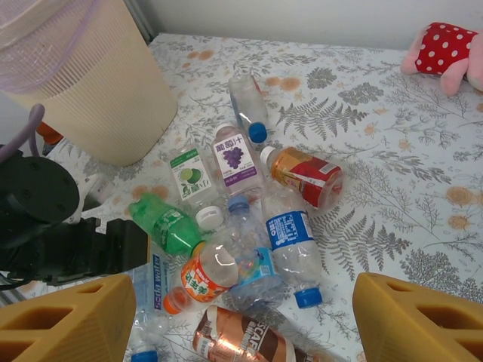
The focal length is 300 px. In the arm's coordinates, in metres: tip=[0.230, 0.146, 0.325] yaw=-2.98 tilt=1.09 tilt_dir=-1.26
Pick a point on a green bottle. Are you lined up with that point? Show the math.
Green bottle: at (171, 229)
Where the gripper would land if lowered vertically: (319, 358)
Offset right in the picture ≈ -0.178 m
Offset up in the picture ≈ 0.158 m
Picture right, in the arm's axes = (cos(yaw), sin(yaw)) = (cos(-2.98), sin(-2.98)) = (-0.987, -0.161)
Picture up, in the arm's axes = (-sin(yaw), cos(yaw)) = (0.161, -0.987)
Move = offset right × picture right + offset up × picture up = -0.178 × (-0.987, -0.161) + 0.158 × (0.161, -0.987) = (0.201, -0.127) m
New position = tip + move = (0.230, 0.146) + (0.201, -0.127) = (0.431, 0.019) m
Distance to move = √(0.201² + (-0.127)²) = 0.238 m
Lined up (within 0.02 m)? 0.238 ≥ 0.02, so no
